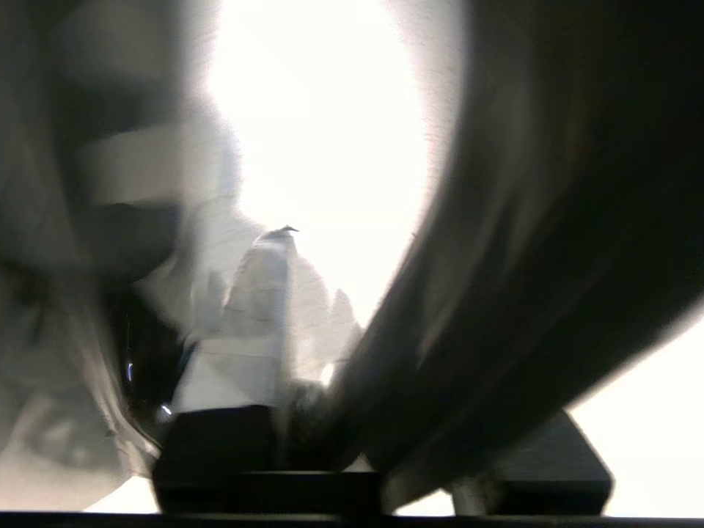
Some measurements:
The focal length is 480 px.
From the look of it, pixel (687, 441) is 272 mm from the camera.
Relative to the camera, pixel (638, 446) sits at a depth of 263 mm.
From the viewpoint of this photo, pixel (669, 456) is 266 mm away.
From the viewpoint of this photo, pixel (688, 397) is 284 mm away.
Going straight from pixel (687, 441) to pixel (638, 446) covers 32 mm.
The distance separating pixel (688, 397) and pixel (669, 456) is roughly 39 mm.
